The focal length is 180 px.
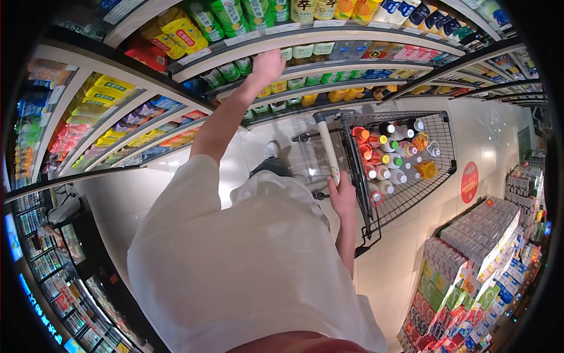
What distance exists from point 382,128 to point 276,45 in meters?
0.659

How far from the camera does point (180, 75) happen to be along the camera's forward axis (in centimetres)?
39.4

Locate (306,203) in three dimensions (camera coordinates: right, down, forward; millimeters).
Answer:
(75, 76, 531)

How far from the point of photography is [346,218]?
0.477 meters

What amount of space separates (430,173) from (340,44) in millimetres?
741

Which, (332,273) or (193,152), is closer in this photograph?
(332,273)

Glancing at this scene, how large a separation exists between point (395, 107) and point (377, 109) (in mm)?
221

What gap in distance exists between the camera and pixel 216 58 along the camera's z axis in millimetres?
391

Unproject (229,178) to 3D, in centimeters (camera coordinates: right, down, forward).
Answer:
(-45.0, 0.0, 153.6)

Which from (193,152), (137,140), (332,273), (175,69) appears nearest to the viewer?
(332,273)

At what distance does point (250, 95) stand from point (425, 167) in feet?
2.896

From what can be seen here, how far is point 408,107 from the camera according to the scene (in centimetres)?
130.8

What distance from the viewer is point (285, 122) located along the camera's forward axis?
140.3 centimetres

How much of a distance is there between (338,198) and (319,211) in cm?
10.9

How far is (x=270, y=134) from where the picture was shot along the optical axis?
56.36 inches

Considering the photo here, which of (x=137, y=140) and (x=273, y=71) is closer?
(x=273, y=71)

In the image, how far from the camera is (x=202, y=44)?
34.6cm

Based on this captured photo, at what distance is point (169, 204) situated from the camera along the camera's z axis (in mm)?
199

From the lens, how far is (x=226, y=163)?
4.837 feet

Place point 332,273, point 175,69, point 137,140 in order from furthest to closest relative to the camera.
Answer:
1. point 137,140
2. point 175,69
3. point 332,273

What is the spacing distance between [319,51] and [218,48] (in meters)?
0.343

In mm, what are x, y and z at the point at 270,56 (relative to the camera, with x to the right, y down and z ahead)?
(-30, -338, 423)

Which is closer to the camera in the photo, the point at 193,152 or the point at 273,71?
the point at 193,152
